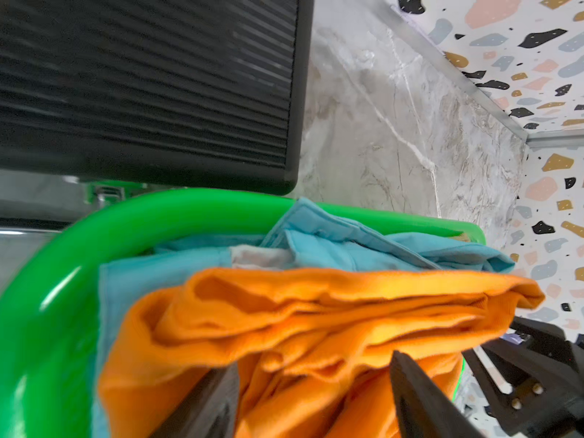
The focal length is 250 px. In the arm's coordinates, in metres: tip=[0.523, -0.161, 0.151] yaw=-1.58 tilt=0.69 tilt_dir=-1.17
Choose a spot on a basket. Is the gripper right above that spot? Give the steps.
Basket: pixel (45, 273)
Going straight down, the gripper lands at: (248, 291)
Offset right in the image ≈ -0.073 m
Offset up in the image ≈ 0.040 m
Image right, in the arm's axes = (cos(yaw), sin(yaw)) = (cos(-1.58), sin(-1.58)) = (-0.009, -1.000)
Image up, in the arm's axes = (-sin(yaw), cos(yaw)) = (1.000, -0.009)
Move = offset right · image right + offset up · image up = -0.073 · (-0.009, -1.000) + 0.040 · (1.000, -0.009) = (0.041, 0.073) m
Goal = tip + move = (0.523, -0.161) + (0.041, 0.073) = (0.564, -0.088) m
Distance to move = √(0.041² + 0.073²) = 0.084 m
Lined up (within 0.02 m)? 0.084 ≥ 0.02, so no
